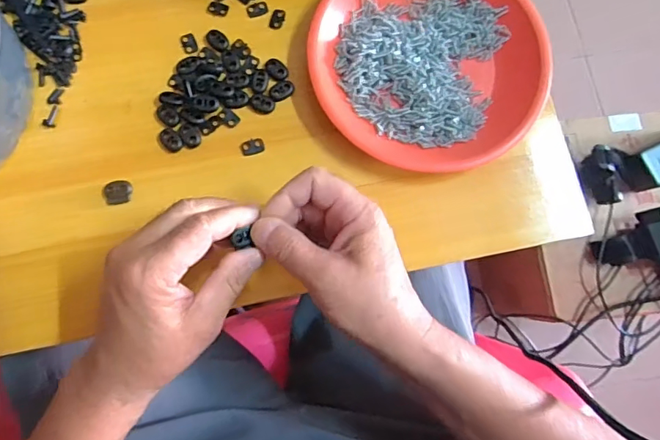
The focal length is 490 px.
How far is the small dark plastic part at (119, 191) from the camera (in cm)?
39.9
